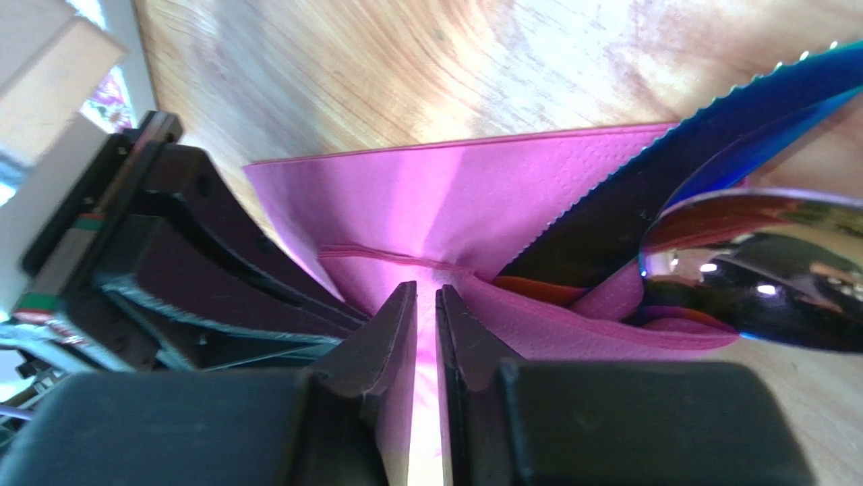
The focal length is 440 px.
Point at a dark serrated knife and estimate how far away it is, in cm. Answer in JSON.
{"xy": [723, 142], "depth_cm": 7.9}
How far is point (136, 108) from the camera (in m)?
0.232
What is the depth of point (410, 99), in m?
0.122
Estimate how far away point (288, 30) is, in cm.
13.9
